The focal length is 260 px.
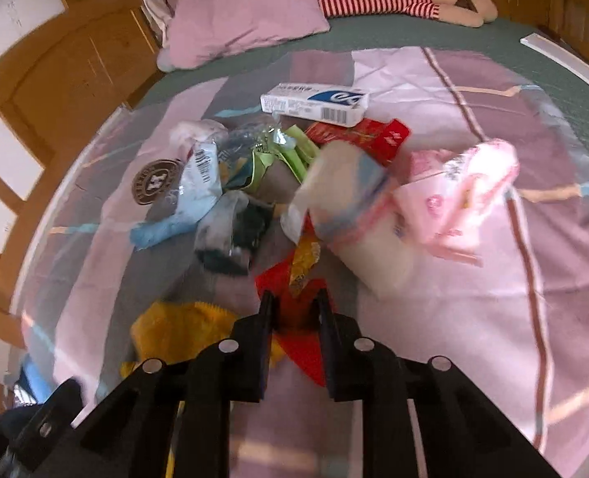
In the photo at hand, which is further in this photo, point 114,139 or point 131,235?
point 114,139

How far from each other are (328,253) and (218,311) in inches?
3.72

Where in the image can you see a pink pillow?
(242, 14)

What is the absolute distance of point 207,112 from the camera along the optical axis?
1.262 ft

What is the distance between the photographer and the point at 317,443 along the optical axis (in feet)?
0.420

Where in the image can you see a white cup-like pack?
(350, 204)

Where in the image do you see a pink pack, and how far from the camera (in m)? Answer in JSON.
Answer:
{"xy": [458, 195], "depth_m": 0.134}

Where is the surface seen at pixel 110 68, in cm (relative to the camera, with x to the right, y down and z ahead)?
(-58.8, -53.6, 50.8)

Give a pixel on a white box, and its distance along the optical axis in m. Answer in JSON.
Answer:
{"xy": [317, 102], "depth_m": 0.243}

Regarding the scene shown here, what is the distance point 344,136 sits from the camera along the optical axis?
0.231m

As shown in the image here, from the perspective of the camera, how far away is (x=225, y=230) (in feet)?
0.563

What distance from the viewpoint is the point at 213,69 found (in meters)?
0.538

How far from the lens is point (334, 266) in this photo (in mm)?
192

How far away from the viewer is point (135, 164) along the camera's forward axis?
0.369 m

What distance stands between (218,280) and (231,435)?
0.425ft

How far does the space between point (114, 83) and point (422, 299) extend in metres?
0.930

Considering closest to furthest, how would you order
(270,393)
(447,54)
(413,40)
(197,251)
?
(270,393) → (197,251) → (447,54) → (413,40)

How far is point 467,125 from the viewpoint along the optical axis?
0.227 m

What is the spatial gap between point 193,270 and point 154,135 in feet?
1.119

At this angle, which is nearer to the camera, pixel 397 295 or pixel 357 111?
pixel 397 295

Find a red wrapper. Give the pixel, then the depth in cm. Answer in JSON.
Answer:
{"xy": [301, 329], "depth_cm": 11.8}

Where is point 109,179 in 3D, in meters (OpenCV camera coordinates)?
(-0.351, -0.111, 0.379)
